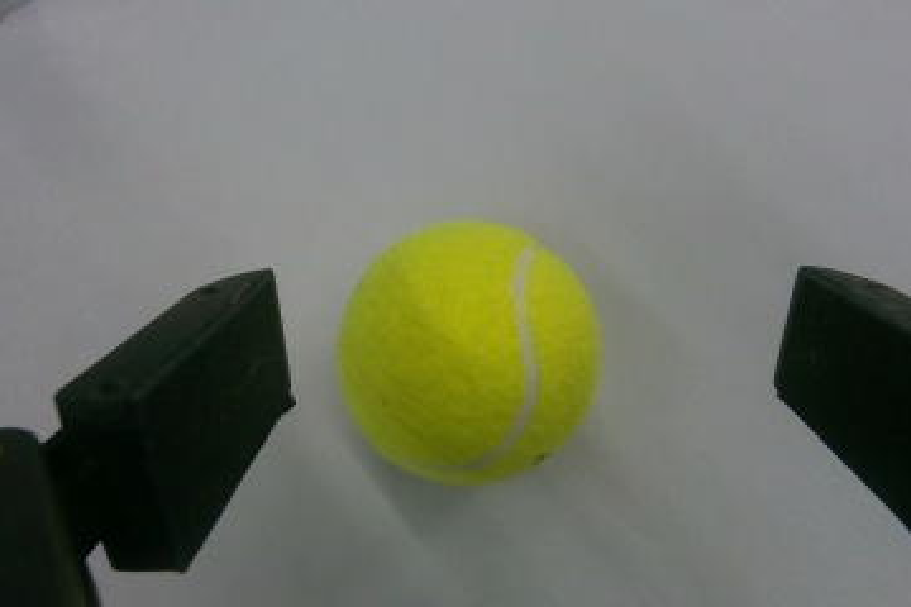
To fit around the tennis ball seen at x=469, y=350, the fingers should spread 6 cm.
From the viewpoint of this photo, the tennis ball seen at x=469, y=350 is 11 cm away.
